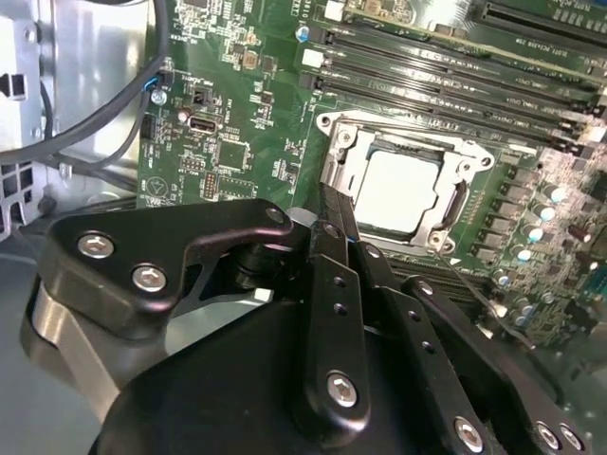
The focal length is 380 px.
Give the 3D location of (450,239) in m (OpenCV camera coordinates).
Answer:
(0.092, 0.009, 0.234)

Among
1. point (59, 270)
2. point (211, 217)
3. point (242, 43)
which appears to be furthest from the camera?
point (242, 43)

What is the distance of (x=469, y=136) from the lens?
0.207 meters

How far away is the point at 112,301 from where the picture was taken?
2.54 inches

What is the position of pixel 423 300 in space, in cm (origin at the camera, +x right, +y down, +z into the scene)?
(3.7, 2.2, 11.3)

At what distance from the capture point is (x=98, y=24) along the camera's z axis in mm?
195

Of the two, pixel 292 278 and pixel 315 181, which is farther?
pixel 315 181

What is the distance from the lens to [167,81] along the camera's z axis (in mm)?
195

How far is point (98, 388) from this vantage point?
0.209ft

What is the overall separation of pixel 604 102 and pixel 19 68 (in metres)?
0.251

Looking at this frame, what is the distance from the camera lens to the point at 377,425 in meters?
0.067

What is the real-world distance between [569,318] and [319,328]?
0.264 m

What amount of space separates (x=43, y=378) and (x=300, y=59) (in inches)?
7.58

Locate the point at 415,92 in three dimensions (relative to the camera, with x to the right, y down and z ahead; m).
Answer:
(0.060, -0.070, 0.196)

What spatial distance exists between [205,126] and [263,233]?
11.1cm

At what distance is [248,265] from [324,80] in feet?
0.401

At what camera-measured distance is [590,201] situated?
0.225 m

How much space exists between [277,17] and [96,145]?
13.0 cm

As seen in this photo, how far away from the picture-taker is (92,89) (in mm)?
210

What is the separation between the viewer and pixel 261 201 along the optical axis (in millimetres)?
116

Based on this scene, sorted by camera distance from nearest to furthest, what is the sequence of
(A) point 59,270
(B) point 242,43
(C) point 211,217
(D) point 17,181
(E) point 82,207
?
(A) point 59,270
(C) point 211,217
(B) point 242,43
(D) point 17,181
(E) point 82,207

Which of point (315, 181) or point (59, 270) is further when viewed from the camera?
point (315, 181)

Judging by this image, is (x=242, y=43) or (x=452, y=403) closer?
(x=452, y=403)
